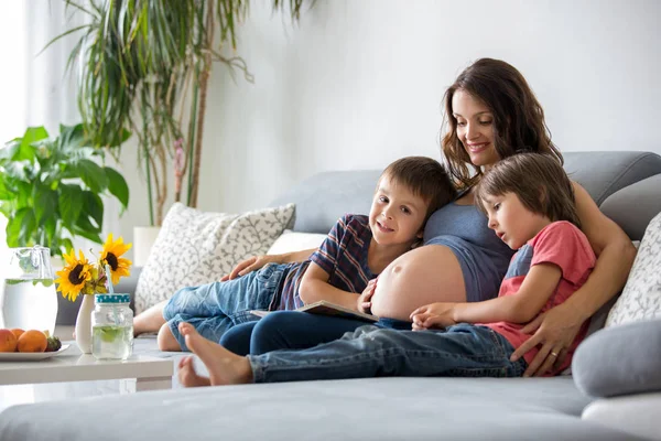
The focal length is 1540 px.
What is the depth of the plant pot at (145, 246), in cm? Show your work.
Opposite edges: (142, 226), (141, 267)
Real size ≈ 14.2 cm
Apparent size = √((142 − 141)² + (267 − 226)²) = 41 px
Depth = focal length × real size ÷ apparent size = 1540 × 14.2 ÷ 41 = 533.4 cm
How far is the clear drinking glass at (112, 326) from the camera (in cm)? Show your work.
Opposite edges: (112, 293), (112, 359)
Real size ≈ 13.8 cm
Apparent size = 359 − 293 = 66 px
Depth = focal length × real size ÷ apparent size = 1540 × 13.8 ÷ 66 = 322.0 cm
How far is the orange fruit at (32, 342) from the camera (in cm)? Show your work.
Opposite edges: (17, 341), (47, 341)
Real size ≈ 6.4 cm
Apparent size = 47 − 17 = 30 px
Depth = focal length × real size ÷ apparent size = 1540 × 6.4 ÷ 30 = 328.5 cm
